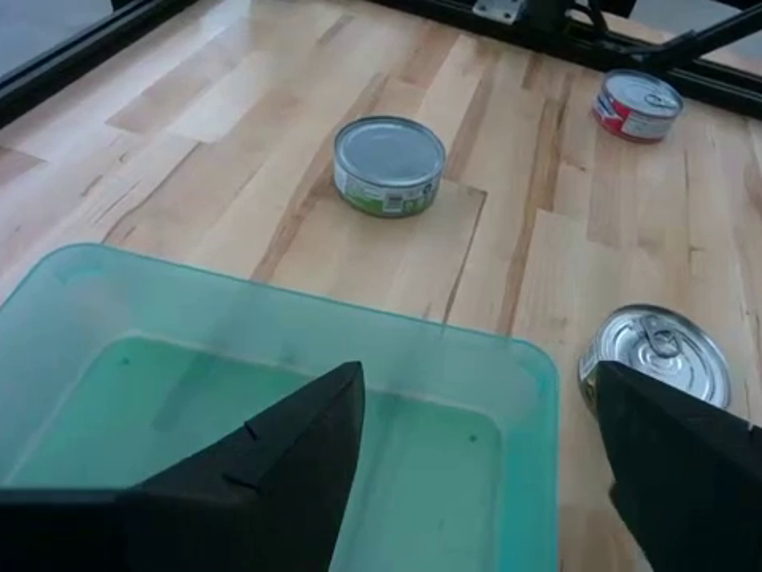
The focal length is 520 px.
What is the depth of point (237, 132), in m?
0.424
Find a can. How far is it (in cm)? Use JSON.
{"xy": [389, 151], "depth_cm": 39.0}
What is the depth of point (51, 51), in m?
0.422
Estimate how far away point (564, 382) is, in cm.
32.8
